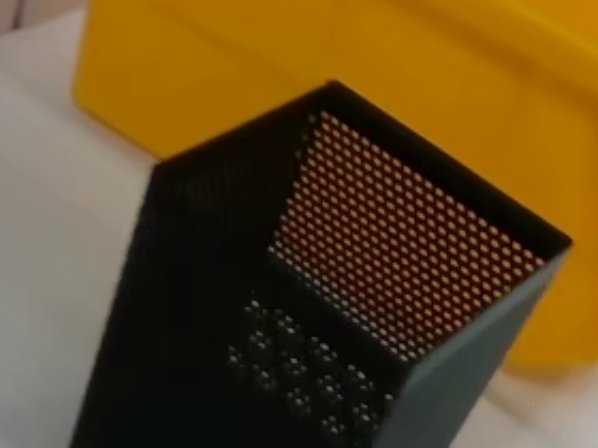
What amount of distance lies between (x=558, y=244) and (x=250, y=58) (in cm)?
14.9

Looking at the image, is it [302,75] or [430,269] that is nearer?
[430,269]

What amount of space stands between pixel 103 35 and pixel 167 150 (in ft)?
0.15

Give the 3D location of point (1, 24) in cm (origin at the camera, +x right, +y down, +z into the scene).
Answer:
(-11.4, -7.7, 49.8)

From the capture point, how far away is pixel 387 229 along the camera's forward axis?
0.34 metres

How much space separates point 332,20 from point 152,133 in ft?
0.30

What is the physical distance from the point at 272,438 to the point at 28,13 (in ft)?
0.90

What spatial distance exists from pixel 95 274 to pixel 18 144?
0.07 m

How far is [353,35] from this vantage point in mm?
399

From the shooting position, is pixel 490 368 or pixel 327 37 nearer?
pixel 490 368

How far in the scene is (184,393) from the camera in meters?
0.30

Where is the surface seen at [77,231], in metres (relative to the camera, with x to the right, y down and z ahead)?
(-0.072, 0.002, 0.424)

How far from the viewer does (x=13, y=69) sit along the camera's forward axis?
1.581 feet

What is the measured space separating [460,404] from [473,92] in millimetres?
107

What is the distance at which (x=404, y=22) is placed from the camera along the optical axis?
1.269ft

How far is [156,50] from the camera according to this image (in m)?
0.44

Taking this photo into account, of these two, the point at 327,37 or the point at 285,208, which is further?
the point at 327,37

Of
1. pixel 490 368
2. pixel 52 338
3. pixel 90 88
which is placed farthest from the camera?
pixel 90 88

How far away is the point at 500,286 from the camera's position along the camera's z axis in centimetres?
32.0

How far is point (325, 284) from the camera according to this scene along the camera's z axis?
0.35 meters

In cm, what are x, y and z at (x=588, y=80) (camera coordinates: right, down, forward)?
(7.6, -3.8, 36.4)

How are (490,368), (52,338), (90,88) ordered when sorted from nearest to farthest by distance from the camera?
(490,368)
(52,338)
(90,88)

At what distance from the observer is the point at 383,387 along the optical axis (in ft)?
0.86
